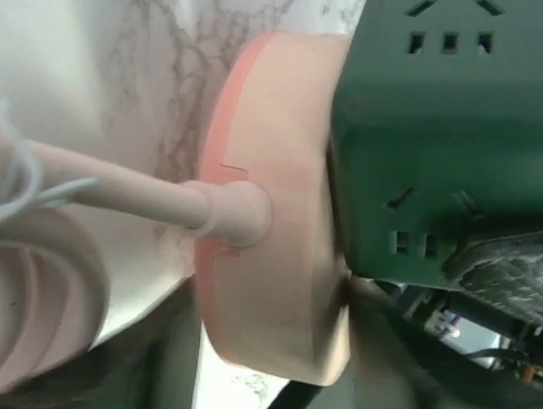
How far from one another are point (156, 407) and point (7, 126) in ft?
0.206

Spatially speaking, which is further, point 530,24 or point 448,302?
point 448,302

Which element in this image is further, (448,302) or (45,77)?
(448,302)

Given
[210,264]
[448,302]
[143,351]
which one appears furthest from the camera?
[448,302]

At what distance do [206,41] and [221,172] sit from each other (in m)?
0.051

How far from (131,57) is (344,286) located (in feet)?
0.254

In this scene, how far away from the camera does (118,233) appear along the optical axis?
0.139 meters

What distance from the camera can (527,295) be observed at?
0.329ft

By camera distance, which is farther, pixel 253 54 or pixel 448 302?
pixel 448 302

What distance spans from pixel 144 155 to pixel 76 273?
0.137ft

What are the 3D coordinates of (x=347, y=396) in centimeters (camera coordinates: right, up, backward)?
(4.9, -12.5, -32.8)

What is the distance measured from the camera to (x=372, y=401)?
0.104 m

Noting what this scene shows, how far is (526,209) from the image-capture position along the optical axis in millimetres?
95

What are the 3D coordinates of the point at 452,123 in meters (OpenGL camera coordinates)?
(0.031, 0.014, -0.088)

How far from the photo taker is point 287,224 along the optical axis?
4.15 inches

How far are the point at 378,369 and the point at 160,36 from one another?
0.093 meters

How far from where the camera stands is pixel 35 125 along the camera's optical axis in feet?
0.364

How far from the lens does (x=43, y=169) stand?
0.245 feet

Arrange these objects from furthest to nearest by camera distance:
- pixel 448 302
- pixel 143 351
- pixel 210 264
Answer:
pixel 448 302, pixel 210 264, pixel 143 351

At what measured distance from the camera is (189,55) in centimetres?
13.8

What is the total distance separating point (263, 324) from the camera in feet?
0.380

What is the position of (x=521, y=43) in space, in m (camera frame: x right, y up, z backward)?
(0.045, 0.029, -0.093)

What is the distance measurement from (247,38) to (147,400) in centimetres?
10.7
